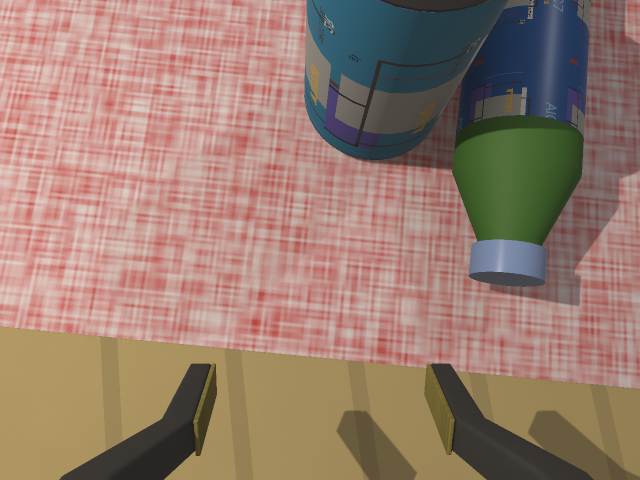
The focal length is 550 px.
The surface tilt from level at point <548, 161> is 25 deg.
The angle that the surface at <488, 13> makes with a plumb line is 0 deg.
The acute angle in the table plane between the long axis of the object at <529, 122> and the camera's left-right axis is 81 deg.
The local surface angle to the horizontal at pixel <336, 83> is 90 deg.
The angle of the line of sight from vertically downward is 12 deg.
